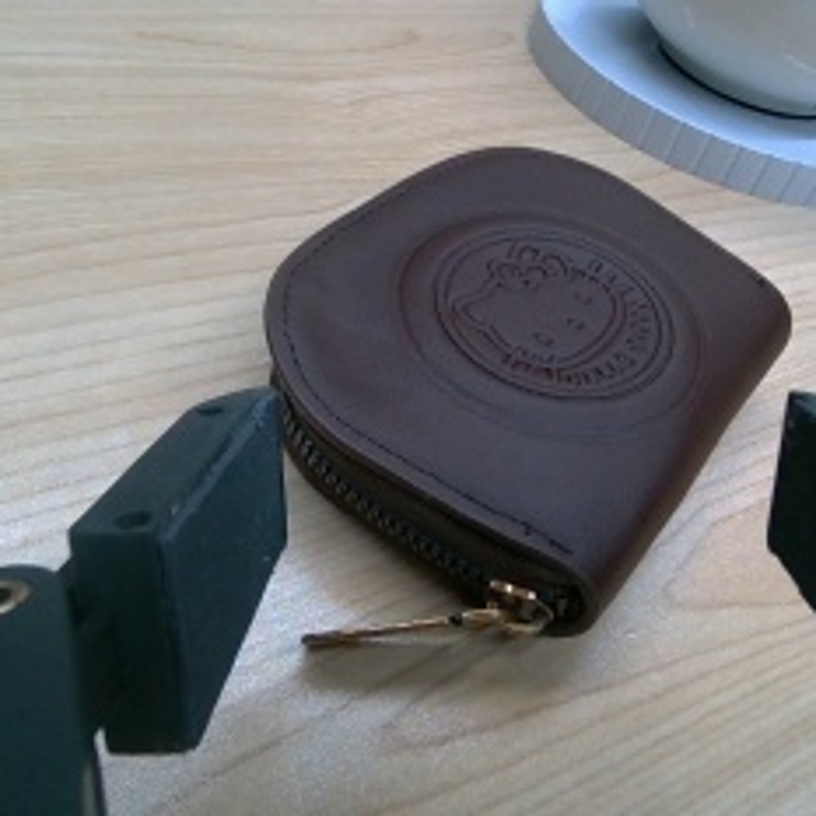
### How much is the width of the brown zip pouch in cm? Roughly is fine. Write numbers in words.
nine centimetres

